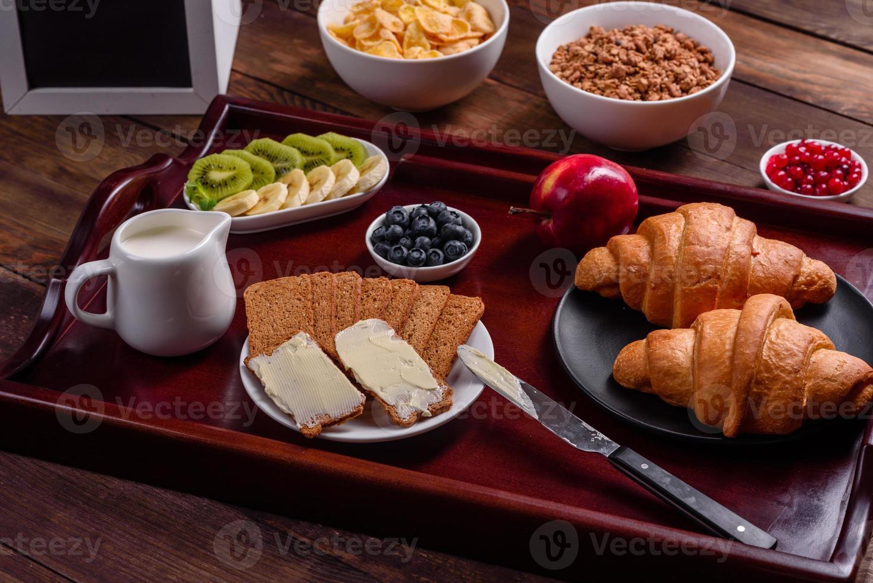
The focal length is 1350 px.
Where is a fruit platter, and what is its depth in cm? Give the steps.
Location: (287, 181)
Opposite edges: (184, 193), (387, 166)
Size in pixels = √((387 - 184)² + (193 - 166)²) = 205 px
Actual size ≈ 13.7 cm
Depth = focal length · actual size / size in pixels = 1350 · 13.7 / 205 = 90.2 cm
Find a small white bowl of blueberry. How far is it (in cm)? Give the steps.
Location: (423, 241)
Opposite edges: (367, 243), (481, 239)
Size in pixels = √((481 - 367)² + (243 - 239)²) = 114 px
Actual size ≈ 7.2 cm
Depth = focal length · actual size / size in pixels = 1350 · 7.2 / 114 = 85.3 cm
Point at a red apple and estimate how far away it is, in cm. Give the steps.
Location: (582, 203)
Opposite edges: (510, 211), (636, 190)
Size in pixels = √((636 - 510)² + (211 - 190)²) = 128 px
Actual size ≈ 8.2 cm
Depth = focal length · actual size / size in pixels = 1350 · 8.2 / 128 = 86.5 cm
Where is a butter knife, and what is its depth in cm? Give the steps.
Location: (615, 452)
Opposite edges: (457, 353), (774, 547)
Size in pixels = √((774 - 457)² + (547 - 353)²) = 372 px
Actual size ≈ 19.8 cm
Depth = focal length · actual size / size in pixels = 1350 · 19.8 / 372 = 71.9 cm
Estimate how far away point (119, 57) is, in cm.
101.6
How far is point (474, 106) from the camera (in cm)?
107.3
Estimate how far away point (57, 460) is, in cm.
76.7
